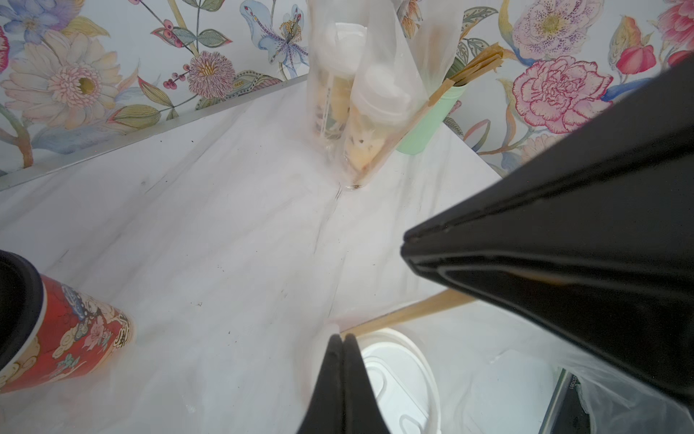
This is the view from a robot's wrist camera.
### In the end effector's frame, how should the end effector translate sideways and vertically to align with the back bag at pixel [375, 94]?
Go 3.7 cm to the right and 7.4 cm up.

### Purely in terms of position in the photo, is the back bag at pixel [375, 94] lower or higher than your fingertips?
In the photo, the back bag at pixel [375, 94] appears higher than the fingertips.

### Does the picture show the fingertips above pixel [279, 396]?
Yes.

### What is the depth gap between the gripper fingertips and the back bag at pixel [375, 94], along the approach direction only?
24.7 cm in the pointing direction.

